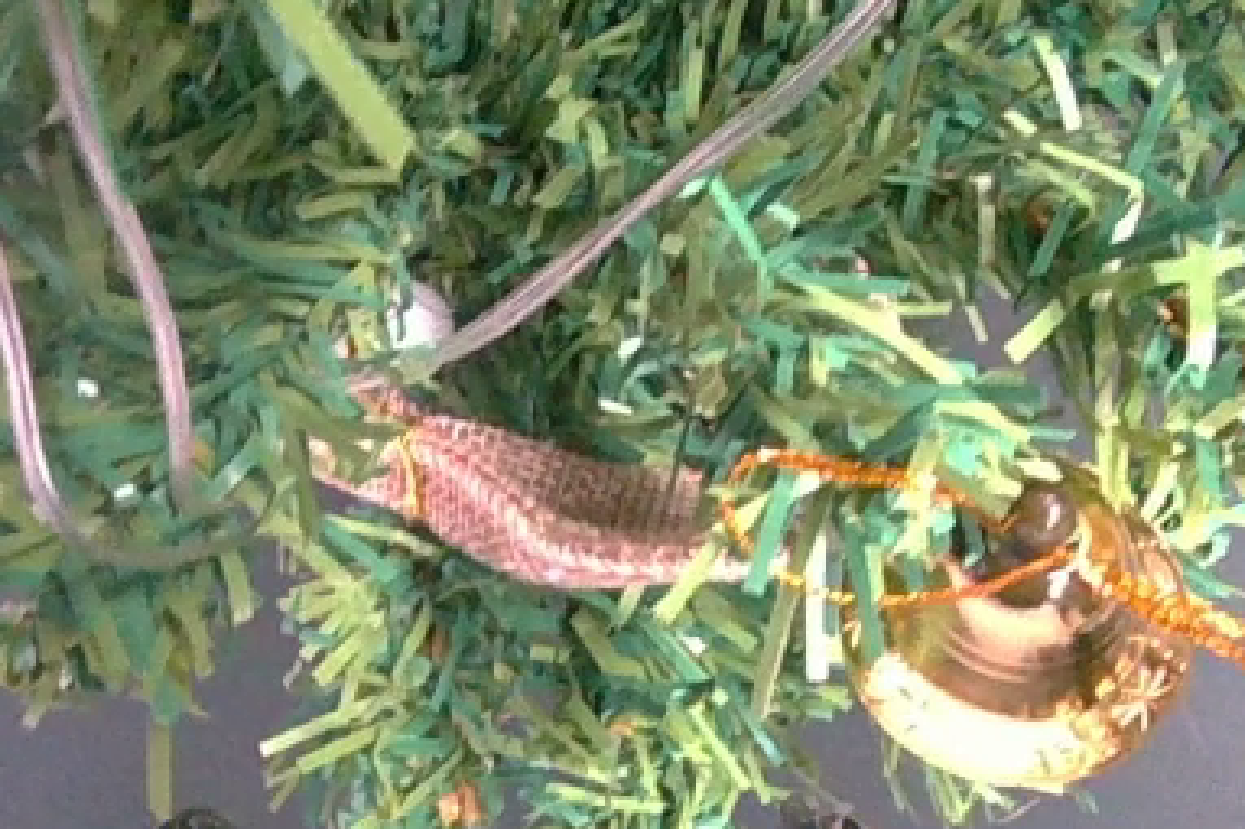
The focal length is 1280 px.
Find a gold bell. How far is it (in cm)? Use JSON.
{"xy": [1032, 687], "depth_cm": 12.6}
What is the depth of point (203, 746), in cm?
44.1
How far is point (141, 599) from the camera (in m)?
0.104
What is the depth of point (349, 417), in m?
0.127
